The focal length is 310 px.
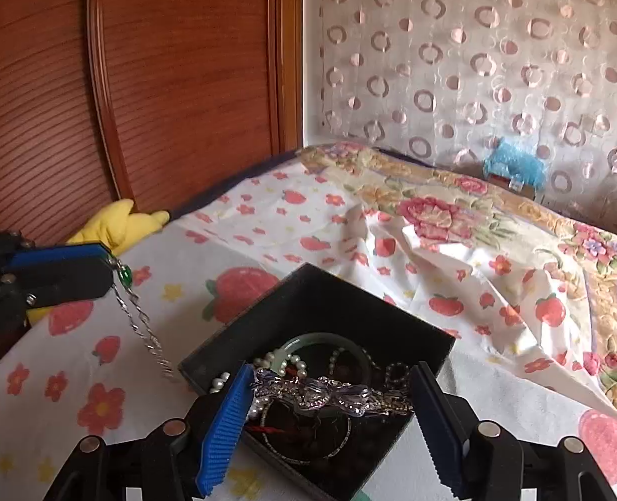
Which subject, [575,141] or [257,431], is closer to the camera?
[257,431]

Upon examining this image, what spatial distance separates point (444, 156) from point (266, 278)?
1829mm

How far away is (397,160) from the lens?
49.70 inches

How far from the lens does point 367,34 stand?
1.593 meters

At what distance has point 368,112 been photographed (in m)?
1.912

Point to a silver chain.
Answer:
(150, 337)

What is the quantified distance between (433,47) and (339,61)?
636 mm

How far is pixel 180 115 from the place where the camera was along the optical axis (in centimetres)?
84.6

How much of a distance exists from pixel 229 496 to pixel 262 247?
0.565 m

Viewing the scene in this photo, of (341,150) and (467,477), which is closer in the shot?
(467,477)

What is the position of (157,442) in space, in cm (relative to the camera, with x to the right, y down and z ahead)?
(-4.2, 4.9, 6.3)

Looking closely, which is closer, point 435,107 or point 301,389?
point 301,389

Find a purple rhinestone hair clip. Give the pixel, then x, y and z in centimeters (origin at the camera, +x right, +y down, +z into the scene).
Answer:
(328, 394), at (0.7, 5.1, 10.0)

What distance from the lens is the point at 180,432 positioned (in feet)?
0.224

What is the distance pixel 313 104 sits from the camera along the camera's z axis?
2094 millimetres

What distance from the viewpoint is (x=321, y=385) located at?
0.104m

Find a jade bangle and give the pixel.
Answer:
(318, 338)

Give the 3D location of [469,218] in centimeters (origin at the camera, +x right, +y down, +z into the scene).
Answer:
(53.4, -12.0, 92.8)

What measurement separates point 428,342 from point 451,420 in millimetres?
123

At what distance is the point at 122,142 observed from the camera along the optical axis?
0.709m
